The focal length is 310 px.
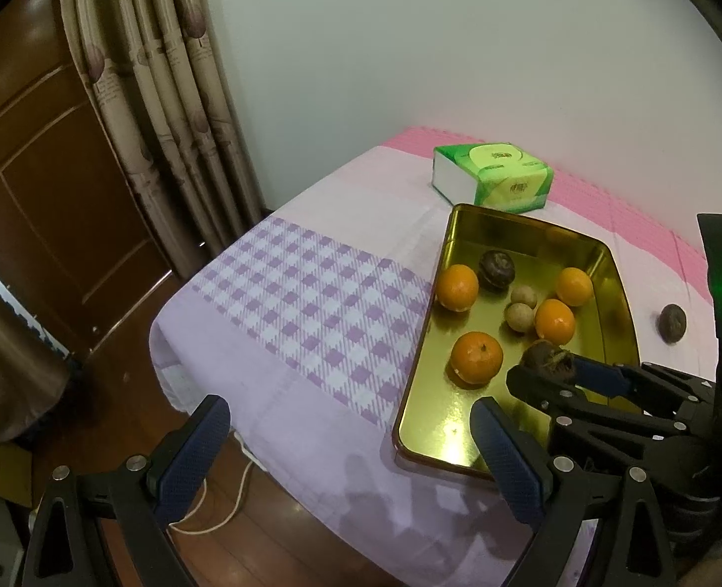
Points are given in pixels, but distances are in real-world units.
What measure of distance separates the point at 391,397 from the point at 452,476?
74 millimetres

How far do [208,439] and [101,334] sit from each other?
1.28 meters

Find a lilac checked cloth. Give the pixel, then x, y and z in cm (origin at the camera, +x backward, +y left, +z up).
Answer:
(298,298), at (-28.3, 5.8, -0.4)

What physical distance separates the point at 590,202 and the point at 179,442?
0.56 m

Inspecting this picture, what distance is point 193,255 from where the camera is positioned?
1.01m

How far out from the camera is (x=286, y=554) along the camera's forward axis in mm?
487

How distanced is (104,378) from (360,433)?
1.14m

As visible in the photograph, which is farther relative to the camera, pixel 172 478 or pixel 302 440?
pixel 302 440

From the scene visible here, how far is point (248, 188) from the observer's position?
1.06m

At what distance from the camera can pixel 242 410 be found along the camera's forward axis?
214mm

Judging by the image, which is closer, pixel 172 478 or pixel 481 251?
pixel 172 478

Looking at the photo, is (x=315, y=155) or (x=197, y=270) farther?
(x=197, y=270)

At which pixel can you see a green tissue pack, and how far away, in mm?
(495, 176), 300 mm

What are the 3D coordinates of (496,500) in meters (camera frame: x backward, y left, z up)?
(-0.156, -0.094, -0.137)

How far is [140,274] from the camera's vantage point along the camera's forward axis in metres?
0.98

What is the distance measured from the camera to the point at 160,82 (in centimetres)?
59.6

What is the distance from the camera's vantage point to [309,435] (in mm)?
200

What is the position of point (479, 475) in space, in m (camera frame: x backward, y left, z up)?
(-0.136, -0.066, -0.098)

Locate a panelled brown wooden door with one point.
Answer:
(49, 208)

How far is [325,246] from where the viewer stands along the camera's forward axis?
32.8 centimetres
